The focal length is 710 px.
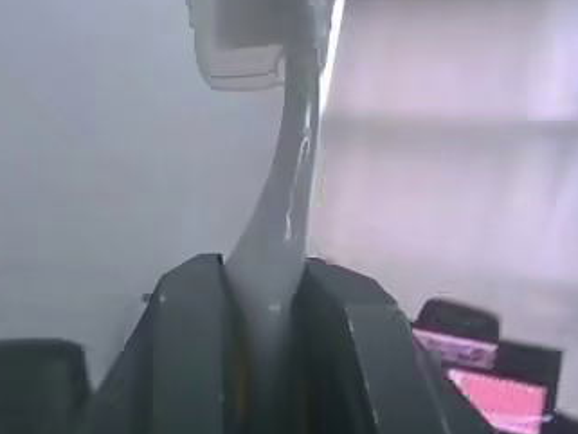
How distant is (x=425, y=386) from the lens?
0.069 meters

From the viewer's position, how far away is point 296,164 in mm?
103

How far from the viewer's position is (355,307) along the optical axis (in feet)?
0.259

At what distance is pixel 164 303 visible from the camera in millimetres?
79
